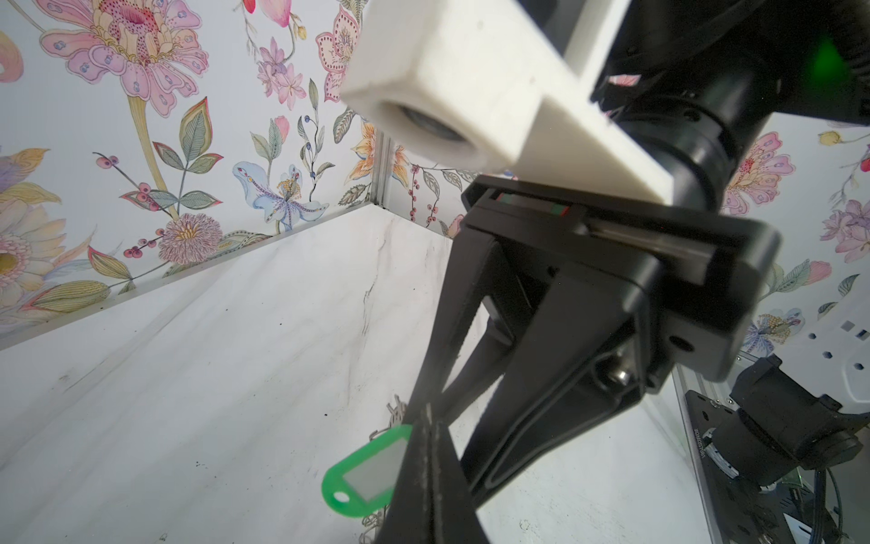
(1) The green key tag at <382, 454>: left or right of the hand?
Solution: Left.
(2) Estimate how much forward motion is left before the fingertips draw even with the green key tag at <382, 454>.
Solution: 11 millimeters.
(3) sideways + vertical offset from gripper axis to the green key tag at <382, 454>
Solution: 17 millimeters to the left; 23 millimeters down.
